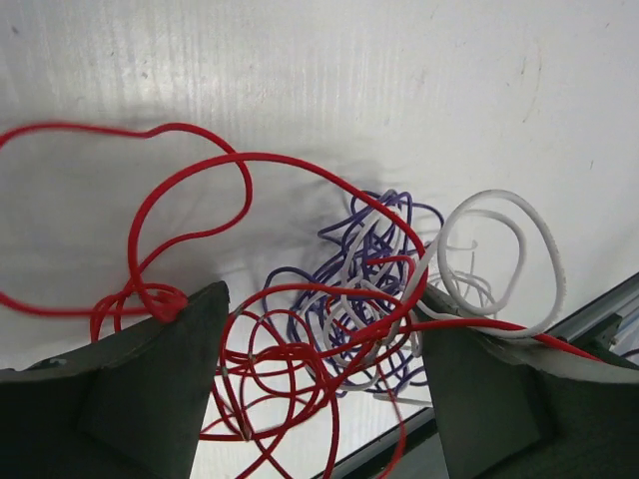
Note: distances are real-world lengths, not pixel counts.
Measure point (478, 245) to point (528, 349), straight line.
16.3 cm
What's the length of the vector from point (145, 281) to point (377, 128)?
10.6 cm
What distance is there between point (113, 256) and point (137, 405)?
5.7 cm
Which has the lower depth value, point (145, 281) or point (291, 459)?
point (145, 281)
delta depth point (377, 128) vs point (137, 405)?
7.9 cm
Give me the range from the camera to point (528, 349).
8.2 cm
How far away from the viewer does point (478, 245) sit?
23.5 cm
